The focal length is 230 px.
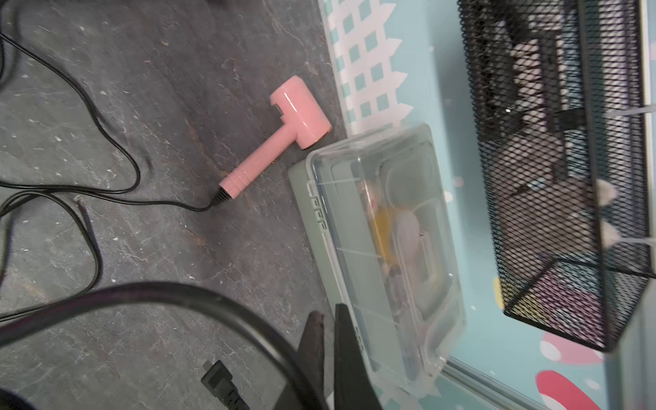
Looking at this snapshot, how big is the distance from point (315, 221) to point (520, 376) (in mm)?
486

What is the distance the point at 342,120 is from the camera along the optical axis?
1.827 feet

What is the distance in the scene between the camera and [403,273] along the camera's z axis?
353 millimetres

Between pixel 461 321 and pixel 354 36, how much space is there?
60.6 centimetres

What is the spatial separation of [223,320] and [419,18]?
0.519 m

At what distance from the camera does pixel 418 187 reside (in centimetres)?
36.8

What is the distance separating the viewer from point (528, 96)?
220 millimetres

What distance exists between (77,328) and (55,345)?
0.92 inches

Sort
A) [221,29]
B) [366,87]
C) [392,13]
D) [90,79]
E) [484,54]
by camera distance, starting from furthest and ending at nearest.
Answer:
[366,87], [392,13], [221,29], [90,79], [484,54]

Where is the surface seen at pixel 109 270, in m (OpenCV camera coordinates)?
(-0.291, 0.092, 0.312)

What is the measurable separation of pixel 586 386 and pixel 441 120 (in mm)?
466

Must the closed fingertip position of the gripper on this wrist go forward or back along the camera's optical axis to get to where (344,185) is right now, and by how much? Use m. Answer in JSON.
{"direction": "forward", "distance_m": 0.241}

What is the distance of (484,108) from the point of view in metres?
0.231

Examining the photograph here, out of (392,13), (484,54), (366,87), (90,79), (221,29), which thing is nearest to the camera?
(484,54)

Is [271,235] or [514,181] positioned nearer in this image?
[514,181]

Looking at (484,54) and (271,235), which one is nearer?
(484,54)

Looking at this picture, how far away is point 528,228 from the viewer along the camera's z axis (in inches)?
9.07

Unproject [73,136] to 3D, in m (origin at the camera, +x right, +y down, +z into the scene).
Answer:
(-0.320, -0.073, 0.293)

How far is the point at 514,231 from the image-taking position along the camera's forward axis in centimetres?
24.1

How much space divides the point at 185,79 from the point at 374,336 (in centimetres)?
51.7

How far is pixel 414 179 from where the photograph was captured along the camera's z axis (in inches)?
14.15

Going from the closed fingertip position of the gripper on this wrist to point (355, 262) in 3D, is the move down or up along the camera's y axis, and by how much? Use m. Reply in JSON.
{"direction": "down", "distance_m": 0.047}

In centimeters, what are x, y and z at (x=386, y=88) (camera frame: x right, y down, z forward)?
(13.8, -22.2, 49.5)

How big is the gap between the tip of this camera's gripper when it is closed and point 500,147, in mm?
243

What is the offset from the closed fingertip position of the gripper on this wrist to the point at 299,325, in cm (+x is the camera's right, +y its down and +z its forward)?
(-4.9, 19.8, 38.9)

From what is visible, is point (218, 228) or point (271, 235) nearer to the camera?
point (218, 228)

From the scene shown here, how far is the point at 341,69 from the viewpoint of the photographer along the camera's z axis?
0.570 meters
